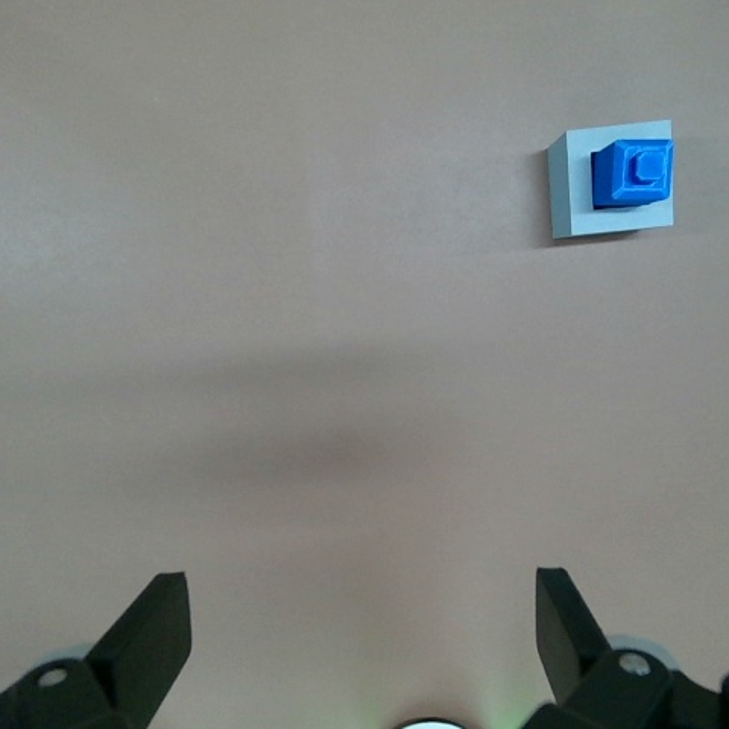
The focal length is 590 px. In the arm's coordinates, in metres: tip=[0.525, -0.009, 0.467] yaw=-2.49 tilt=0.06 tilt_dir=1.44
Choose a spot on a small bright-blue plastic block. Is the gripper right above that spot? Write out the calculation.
Small bright-blue plastic block: at (632, 167)
Where the gripper would land: (416, 339)
Gap right in the picture ≈ 0.176 m
Gap up in the picture ≈ 0.150 m
Picture right, in the arm's axes = (cos(yaw), sin(yaw)) = (cos(-2.49), sin(-2.49)) = (-0.795, -0.606)
Picture up, in the arm's axes = (-sin(yaw), cos(yaw)) = (0.606, -0.795)
Move = gap right · picture right + gap up · picture up = 0.176 · (-0.795, -0.606) + 0.150 · (0.606, -0.795) = (-0.049, -0.226) m
Goal = tip + move = (0.525, -0.009) + (-0.049, -0.226) = (0.476, -0.235) m
Length of the move = √((-0.049)² + (-0.226)²) = 0.231 m
Lined up (within 0.02 m)? 0.231 ≥ 0.02, so no
